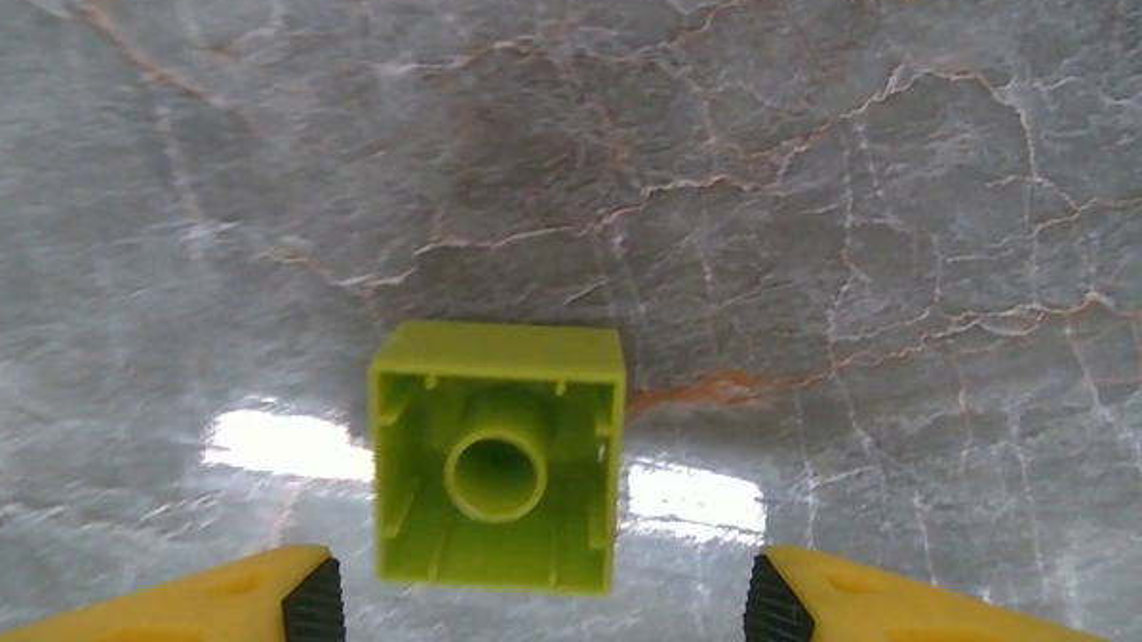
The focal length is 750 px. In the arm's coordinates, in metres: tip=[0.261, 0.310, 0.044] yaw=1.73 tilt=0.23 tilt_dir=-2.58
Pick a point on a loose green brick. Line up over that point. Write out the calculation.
Loose green brick: at (497, 458)
Spot straight below the gripper: (547, 554)
Offset right in the image ≈ -0.007 m
Offset up in the image ≈ 0.010 m
Image right, in the arm's axes = (cos(yaw), sin(yaw)) = (cos(1.73), sin(1.73)) = (-0.159, 0.987)
Image up, in the arm's axes = (-sin(yaw), cos(yaw)) = (-0.987, -0.159)
Move = offset right × image right + offset up × image up = -0.007 × (-0.159, 0.987) + 0.010 × (-0.987, -0.159) = (-0.009, -0.008) m
Target = tip + move = (0.261, 0.310) + (-0.009, -0.008) = (0.252, 0.302) m
Distance to move = √((-0.009)² + (-0.008)²) = 0.012 m
Lined up before the move (within 0.02 m)? 0.012 < 0.02, so yes
